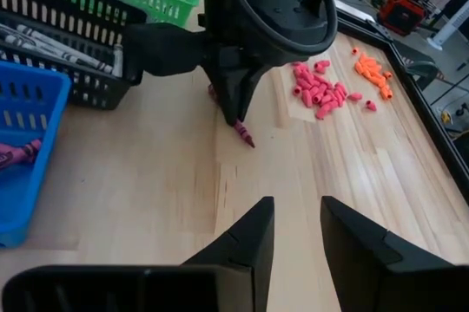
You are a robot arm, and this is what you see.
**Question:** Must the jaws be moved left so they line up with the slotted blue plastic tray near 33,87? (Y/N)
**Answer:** Y

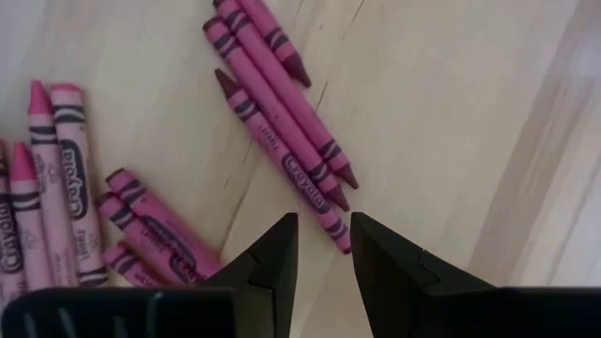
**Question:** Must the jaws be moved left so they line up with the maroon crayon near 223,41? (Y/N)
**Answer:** Y

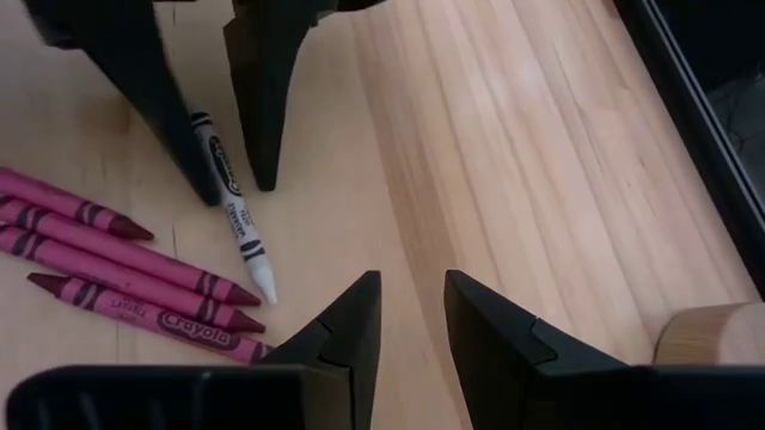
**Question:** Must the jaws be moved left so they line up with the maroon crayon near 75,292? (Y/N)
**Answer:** Y

